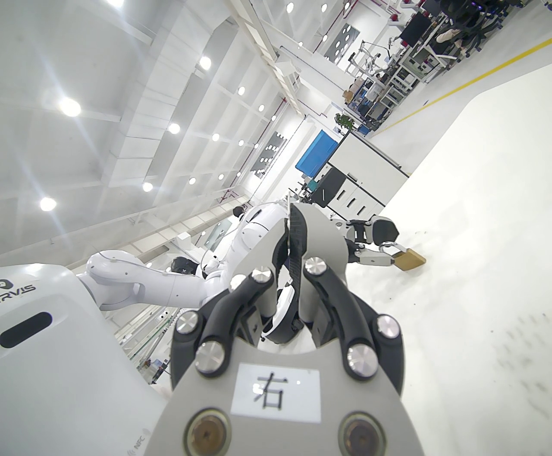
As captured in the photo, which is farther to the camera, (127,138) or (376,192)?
(127,138)

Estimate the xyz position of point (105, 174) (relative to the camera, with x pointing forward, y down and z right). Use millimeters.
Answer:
(3270, -724, -2985)

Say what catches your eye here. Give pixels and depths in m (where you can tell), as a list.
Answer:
- key (289, 204)
- table (474, 216): 0.274 m
- lock (409, 259): 0.318 m

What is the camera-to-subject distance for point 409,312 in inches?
10.92

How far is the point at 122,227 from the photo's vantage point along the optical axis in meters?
4.21

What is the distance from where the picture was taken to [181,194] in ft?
17.34

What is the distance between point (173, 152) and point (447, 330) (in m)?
4.91

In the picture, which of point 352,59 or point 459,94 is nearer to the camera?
point 459,94

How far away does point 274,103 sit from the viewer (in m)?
6.26

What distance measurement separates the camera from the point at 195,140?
177.21 inches

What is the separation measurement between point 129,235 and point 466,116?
5.70 metres

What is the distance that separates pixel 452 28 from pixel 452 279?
504.6 cm

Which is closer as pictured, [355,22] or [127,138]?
[127,138]

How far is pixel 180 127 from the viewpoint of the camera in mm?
4021

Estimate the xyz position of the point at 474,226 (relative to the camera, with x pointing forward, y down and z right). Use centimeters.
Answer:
(26.4, 1.1, 25.4)

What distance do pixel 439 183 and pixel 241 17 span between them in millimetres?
4534

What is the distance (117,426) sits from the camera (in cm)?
25.1

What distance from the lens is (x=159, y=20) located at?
244.6cm
